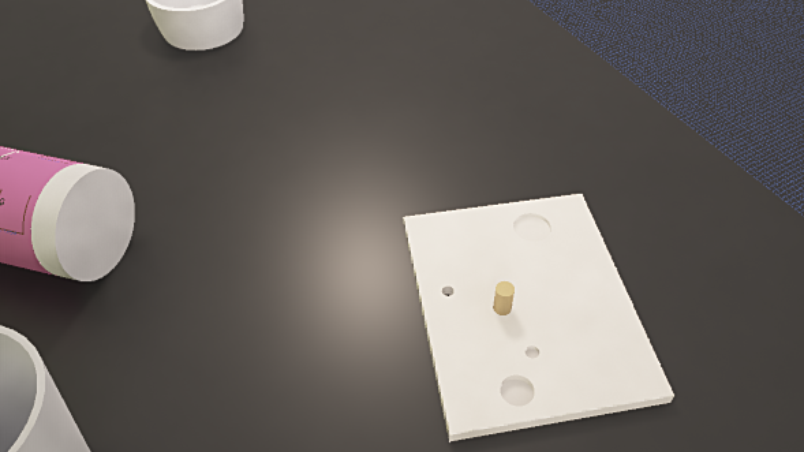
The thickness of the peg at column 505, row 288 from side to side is 1 cm.
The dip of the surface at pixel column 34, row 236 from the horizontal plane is 59°.
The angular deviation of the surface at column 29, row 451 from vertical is 8°.
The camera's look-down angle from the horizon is 48°.
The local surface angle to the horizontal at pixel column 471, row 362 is 0°.
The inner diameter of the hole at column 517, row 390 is 2 cm.
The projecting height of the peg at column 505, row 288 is 2 cm.
